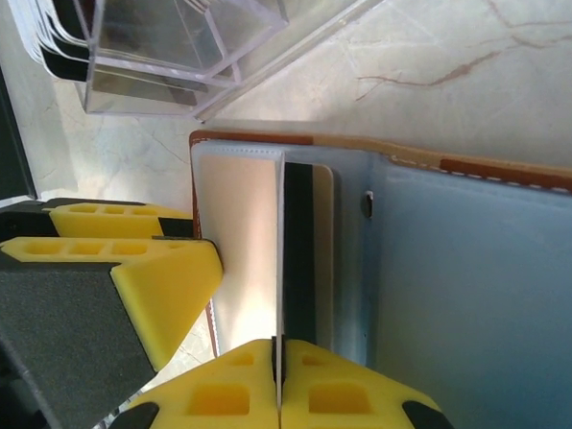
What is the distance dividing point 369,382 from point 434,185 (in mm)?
41

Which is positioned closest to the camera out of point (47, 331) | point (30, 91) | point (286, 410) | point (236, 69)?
point (286, 410)

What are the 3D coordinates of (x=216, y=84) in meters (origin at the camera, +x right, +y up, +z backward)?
(-0.021, 0.039, -0.113)

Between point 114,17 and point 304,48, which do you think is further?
point 304,48

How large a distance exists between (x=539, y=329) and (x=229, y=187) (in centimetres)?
8.7

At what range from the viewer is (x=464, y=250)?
78 mm

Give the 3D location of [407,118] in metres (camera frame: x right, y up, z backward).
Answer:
(0.027, 0.021, -0.085)

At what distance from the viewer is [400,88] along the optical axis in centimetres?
8.4

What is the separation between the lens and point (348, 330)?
0.337 ft

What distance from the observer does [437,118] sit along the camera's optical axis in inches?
3.15

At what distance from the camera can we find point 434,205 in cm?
8.0

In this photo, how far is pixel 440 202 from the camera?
7.9cm

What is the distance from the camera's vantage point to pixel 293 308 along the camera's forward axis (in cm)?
10.7

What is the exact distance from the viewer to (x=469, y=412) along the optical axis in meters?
0.085

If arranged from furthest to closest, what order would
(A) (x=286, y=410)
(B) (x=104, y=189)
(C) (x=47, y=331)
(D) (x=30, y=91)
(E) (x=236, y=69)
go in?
(D) (x=30, y=91)
(B) (x=104, y=189)
(E) (x=236, y=69)
(C) (x=47, y=331)
(A) (x=286, y=410)

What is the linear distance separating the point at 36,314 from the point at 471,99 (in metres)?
0.113

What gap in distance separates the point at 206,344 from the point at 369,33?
16.2cm

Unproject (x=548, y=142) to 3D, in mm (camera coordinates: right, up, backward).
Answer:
(46, 13, -67)

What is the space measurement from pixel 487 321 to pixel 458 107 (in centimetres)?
4.4

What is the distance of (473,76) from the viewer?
0.073 metres

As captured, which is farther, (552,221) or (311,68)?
(311,68)

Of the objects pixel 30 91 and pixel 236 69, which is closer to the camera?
pixel 236 69

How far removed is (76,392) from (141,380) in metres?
0.017
